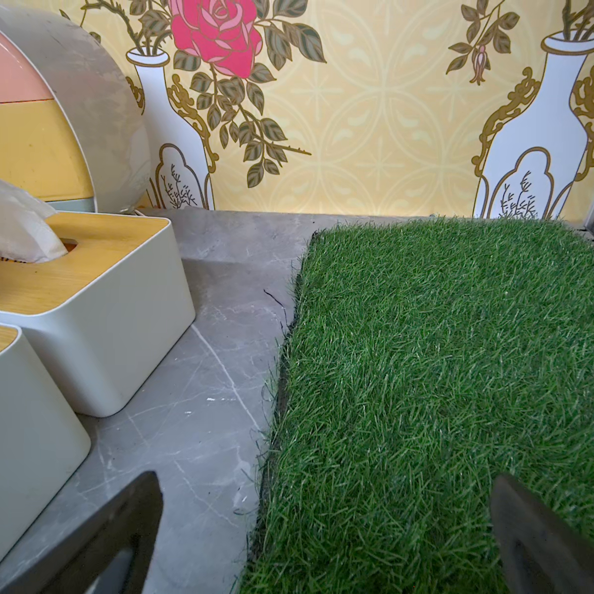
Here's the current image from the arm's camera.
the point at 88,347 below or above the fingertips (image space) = Above
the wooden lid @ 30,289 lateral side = Left
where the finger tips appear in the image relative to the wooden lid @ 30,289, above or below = Below
